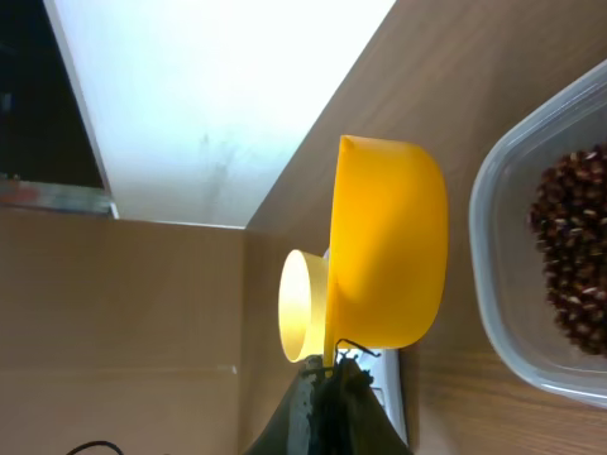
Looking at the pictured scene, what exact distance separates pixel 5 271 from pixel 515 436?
1.221 metres

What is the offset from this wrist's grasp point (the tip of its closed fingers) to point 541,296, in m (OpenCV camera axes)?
(0.106, -0.002, 0.092)

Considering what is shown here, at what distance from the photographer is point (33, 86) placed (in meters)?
1.257

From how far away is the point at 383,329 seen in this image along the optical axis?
0.349 ft

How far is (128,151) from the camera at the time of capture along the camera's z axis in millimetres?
822

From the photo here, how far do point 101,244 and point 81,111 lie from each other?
0.556m

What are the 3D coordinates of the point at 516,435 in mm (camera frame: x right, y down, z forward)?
(136, 133, 249)

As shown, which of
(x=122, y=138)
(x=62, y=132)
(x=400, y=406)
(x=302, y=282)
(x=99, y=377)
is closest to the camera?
(x=400, y=406)

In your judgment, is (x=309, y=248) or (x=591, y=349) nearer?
(x=591, y=349)

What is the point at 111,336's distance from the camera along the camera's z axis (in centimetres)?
111.1

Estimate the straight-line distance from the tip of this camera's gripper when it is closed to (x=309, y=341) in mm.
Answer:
309

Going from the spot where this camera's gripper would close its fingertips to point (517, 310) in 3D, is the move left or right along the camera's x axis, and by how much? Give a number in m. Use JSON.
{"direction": "right", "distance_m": 0.092}

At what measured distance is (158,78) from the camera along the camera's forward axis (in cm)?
61.1

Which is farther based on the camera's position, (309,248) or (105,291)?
(105,291)

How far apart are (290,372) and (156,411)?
566 mm

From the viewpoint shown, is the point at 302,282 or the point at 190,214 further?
the point at 190,214

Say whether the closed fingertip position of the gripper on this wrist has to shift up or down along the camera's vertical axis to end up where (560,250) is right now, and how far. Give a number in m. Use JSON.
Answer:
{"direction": "up", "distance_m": 0.024}

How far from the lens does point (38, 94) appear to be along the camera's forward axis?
1254 millimetres

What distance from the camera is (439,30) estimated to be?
0.372 m

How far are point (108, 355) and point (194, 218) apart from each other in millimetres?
419

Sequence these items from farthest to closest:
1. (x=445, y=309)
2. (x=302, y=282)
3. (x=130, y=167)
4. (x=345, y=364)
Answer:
1. (x=130, y=167)
2. (x=302, y=282)
3. (x=445, y=309)
4. (x=345, y=364)

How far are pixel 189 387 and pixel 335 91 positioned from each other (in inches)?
34.82

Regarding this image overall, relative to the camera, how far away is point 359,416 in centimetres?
6.5

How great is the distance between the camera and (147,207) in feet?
3.645

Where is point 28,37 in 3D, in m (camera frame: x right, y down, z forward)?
(-0.816, -0.568, 1.280)

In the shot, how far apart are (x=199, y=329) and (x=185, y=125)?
643mm

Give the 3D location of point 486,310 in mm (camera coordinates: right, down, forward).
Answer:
(86, 39, 186)
